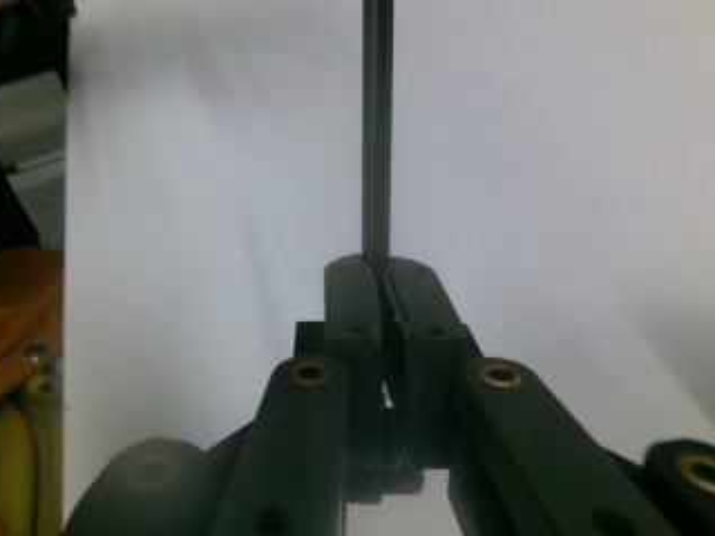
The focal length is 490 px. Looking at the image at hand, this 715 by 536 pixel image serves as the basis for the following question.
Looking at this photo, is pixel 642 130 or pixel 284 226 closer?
pixel 284 226

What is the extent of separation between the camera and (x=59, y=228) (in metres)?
1.115

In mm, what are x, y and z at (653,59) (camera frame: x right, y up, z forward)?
(200, 142, 337)

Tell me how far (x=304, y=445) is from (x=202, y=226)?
0.243 m

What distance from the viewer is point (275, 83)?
349 millimetres

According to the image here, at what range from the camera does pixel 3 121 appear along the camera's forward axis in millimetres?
1343

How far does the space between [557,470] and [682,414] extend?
7.86 inches

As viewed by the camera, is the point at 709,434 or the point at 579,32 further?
the point at 579,32

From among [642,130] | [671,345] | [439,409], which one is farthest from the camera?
[642,130]

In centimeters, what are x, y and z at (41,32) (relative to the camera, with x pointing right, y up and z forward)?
(-24.7, 18.4, 36.2)

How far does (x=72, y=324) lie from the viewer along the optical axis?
248 millimetres

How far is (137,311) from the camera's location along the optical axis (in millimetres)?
252

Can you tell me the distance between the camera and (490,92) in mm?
330

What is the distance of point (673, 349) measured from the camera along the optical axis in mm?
228

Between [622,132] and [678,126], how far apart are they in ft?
0.109

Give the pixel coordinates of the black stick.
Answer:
(374, 123)

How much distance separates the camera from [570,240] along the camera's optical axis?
0.263 metres

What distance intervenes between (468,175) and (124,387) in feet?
0.726
